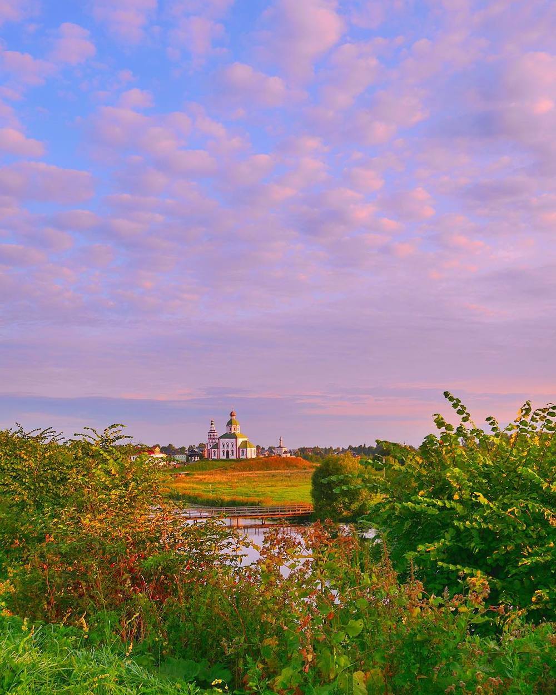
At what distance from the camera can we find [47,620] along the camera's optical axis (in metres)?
5.80

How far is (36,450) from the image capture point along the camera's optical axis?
13.8 meters

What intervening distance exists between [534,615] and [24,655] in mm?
4864

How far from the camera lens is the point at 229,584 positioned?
498cm

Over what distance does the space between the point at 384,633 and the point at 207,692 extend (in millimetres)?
1229

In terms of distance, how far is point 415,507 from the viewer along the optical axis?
6.36 meters

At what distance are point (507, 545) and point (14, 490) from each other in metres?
10.5

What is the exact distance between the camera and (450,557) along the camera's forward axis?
650cm

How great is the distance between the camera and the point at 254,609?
4723 millimetres

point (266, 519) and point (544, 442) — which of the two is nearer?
point (544, 442)

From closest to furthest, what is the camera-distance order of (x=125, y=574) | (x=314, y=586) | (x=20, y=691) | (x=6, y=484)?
(x=20, y=691) < (x=314, y=586) < (x=125, y=574) < (x=6, y=484)

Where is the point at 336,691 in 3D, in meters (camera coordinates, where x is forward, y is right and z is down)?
(3.74, 0.37, 2.16)

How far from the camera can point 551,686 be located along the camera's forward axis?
3.48 m

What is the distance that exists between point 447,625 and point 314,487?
32.5 metres

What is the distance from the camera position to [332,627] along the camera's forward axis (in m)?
4.11

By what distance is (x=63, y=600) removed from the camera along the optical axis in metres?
6.00

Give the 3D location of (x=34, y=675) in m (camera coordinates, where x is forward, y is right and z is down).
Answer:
(3.61, -1.48, 1.99)

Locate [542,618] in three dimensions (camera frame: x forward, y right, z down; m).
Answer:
(5.92, 2.63, 2.69)

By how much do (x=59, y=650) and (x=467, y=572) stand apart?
3.92 meters

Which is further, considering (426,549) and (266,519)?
(266,519)

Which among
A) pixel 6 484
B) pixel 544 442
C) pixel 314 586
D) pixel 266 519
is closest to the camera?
pixel 314 586

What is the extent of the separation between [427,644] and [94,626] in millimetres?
3019

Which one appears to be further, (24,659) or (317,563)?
(317,563)
